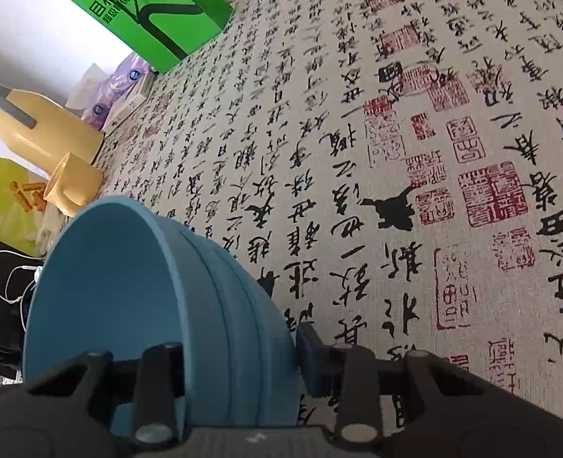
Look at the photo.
<question>Depth estimate for pixel (x=327, y=223), please. Give it in mm.</question>
<answer>216</answer>
<question>Find the distance between pixel (x=339, y=132) and the camera. Give it in mm.</question>
<answer>247</answer>
<question>Which is farther away in this picture, pixel (x=550, y=291) or pixel (x=109, y=325)?</question>
<answer>pixel (x=109, y=325)</answer>
<question>Report the depth value at pixel (x=88, y=84). Give it in mm.</question>
<answer>670</answer>
<question>Which is the far one, pixel (x=50, y=360) or pixel (x=235, y=143)?</question>
<answer>pixel (x=235, y=143)</answer>
<question>Q: distance between pixel (x=235, y=143) and pixel (x=50, y=360) (mm)?</question>
<answer>245</answer>
